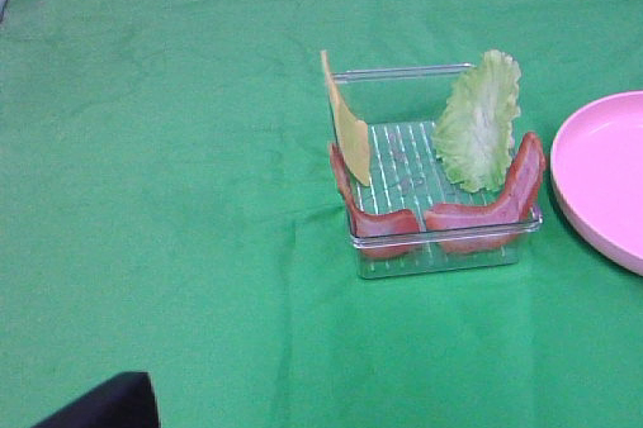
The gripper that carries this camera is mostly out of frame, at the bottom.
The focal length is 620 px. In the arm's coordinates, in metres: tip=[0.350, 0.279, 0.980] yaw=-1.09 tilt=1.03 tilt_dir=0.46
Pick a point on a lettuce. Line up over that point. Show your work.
Lettuce: pixel (472, 138)
Spot straight below the gripper: below the picture
Gap right in the picture ≈ 0.069 m
Gap up in the picture ≈ 0.325 m
Picture right, in the arm's axes = (cos(yaw), sin(yaw)) = (cos(-1.09), sin(-1.09)) = (0.462, -0.887)
Picture up, in the arm's axes = (-sin(yaw), cos(yaw)) = (0.887, 0.462)
Move = gap right * picture right + gap up * picture up = 0.069 * (0.462, -0.887) + 0.325 * (0.887, 0.462) = (0.320, 0.089) m
Goal = tip + move = (0.350, 0.279) + (0.320, 0.089) = (0.670, 0.368) m
Distance to move = sqrt(0.320^2 + 0.089^2) = 0.332 m
Lined up to begin with (within 0.02 m)? 0.332 >= 0.02, so no
